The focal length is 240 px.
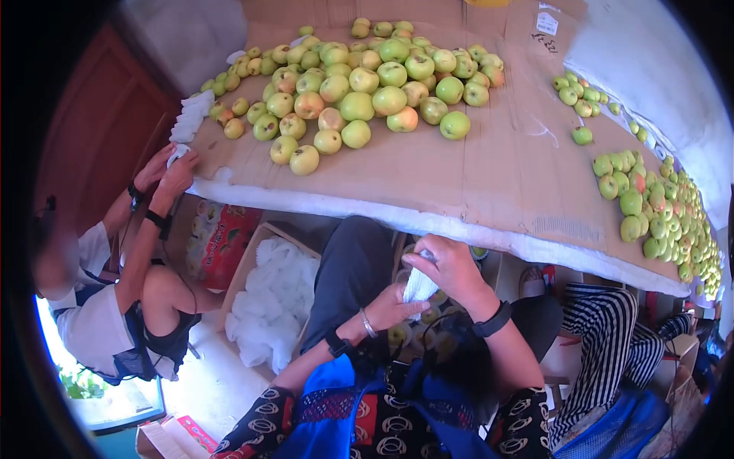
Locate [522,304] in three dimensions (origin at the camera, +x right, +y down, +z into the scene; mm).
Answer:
(294, 149, 443)

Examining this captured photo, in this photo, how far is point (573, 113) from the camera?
50.6 cm

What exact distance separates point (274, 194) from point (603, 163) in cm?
82.0

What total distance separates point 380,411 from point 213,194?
1.938 feet

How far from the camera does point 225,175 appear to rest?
18.63 inches

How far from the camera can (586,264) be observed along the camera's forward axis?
39.4cm

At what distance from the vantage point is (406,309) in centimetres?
35.4

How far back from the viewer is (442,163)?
0.45m

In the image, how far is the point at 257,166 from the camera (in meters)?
0.47

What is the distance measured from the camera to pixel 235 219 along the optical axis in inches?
28.53

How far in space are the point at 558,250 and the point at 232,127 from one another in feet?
2.75

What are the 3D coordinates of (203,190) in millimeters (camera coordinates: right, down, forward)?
(-490, -123, 467)

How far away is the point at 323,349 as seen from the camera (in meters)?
0.33

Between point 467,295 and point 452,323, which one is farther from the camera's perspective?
point 452,323

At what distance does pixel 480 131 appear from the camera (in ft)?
1.57

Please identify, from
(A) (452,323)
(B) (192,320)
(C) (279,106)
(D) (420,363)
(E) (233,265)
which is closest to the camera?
(A) (452,323)

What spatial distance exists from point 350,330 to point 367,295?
6.8 cm

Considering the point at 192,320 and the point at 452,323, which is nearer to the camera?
the point at 452,323

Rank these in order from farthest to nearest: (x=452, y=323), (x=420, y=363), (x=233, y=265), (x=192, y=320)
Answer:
(x=233, y=265) → (x=192, y=320) → (x=420, y=363) → (x=452, y=323)

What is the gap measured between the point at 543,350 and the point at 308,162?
62.2 cm

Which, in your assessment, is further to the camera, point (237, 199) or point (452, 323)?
point (237, 199)

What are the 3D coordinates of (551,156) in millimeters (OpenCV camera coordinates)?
(403, -200, 457)

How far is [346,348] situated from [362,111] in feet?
1.41
